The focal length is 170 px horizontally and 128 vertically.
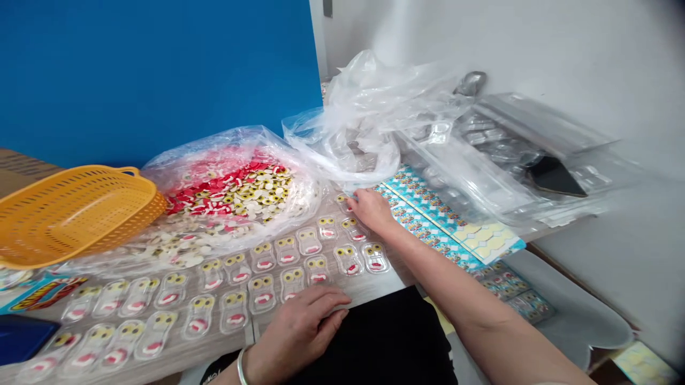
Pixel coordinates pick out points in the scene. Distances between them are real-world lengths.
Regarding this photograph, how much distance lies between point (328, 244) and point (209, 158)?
38.8 cm

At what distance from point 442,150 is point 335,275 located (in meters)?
0.460

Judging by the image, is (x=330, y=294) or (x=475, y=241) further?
(x=475, y=241)

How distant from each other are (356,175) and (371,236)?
20.1cm

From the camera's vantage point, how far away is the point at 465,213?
38.1 centimetres

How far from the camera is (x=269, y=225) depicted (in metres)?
0.386

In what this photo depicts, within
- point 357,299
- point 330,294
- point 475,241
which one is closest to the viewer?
point 330,294

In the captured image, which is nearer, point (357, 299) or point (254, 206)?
point (357, 299)

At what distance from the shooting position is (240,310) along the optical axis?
0.317m

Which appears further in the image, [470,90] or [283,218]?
[470,90]

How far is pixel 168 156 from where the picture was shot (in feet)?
1.225

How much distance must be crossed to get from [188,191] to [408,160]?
60.3 centimetres

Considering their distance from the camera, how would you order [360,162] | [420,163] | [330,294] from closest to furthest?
[330,294]
[420,163]
[360,162]

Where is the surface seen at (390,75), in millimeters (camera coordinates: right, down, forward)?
(130, -378, 406)

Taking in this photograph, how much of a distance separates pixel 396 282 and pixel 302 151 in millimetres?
449

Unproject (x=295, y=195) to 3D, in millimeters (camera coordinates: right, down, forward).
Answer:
(-103, 10, 411)

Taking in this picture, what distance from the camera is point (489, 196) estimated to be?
1.166 ft

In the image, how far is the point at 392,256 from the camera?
36.2 cm

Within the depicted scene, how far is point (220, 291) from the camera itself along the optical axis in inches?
13.00

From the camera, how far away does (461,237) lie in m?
0.379

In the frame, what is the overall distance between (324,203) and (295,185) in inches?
3.66

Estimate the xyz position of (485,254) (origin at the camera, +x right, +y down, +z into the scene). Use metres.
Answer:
(0.316, 0.176, 0.356)

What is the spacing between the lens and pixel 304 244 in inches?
14.98
